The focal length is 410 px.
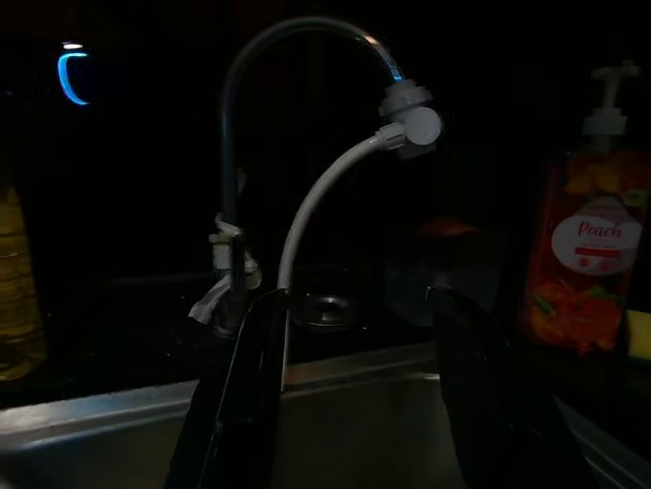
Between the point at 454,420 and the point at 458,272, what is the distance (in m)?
0.389

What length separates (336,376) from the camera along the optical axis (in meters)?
0.397

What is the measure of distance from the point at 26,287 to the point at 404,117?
1.115ft

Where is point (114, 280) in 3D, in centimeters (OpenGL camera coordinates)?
(-22.4, -4.6, -43.3)

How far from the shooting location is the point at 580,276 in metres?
0.397

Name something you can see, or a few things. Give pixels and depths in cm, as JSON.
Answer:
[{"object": "faucet", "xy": [306, 23], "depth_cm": 32.2}, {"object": "peach soap bottle", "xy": [590, 256], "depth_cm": 39.2}]

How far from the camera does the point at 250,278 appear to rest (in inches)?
14.37

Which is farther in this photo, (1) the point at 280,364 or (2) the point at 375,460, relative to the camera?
(2) the point at 375,460

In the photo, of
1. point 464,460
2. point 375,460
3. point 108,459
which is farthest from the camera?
point 375,460

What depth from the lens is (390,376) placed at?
1.319 ft

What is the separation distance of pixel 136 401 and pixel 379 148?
29.2cm

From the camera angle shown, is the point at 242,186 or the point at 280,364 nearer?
the point at 280,364

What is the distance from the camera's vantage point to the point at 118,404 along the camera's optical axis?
13.37 inches

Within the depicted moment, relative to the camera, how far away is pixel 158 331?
0.414 meters

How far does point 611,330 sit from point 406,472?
0.249 meters

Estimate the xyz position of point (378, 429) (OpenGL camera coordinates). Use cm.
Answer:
(5.4, -19.0, -40.1)

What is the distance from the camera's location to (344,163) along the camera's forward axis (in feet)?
1.029

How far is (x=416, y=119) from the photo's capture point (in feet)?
1.010
